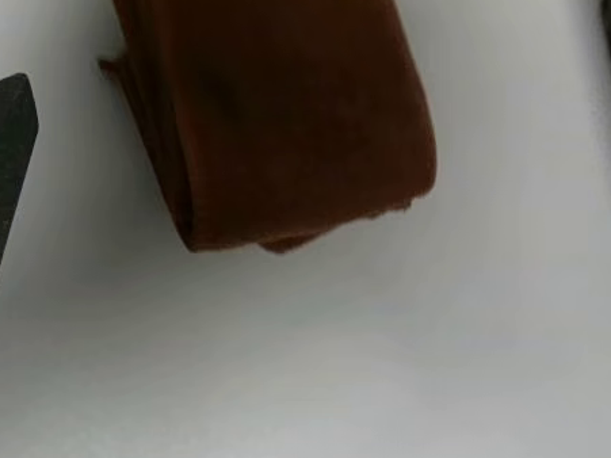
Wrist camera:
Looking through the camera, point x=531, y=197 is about 14.1 inches away.
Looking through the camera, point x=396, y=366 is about 13.3 inches away.
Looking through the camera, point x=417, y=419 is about 13.4 inches away.
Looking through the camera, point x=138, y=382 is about 11.9 inches away.
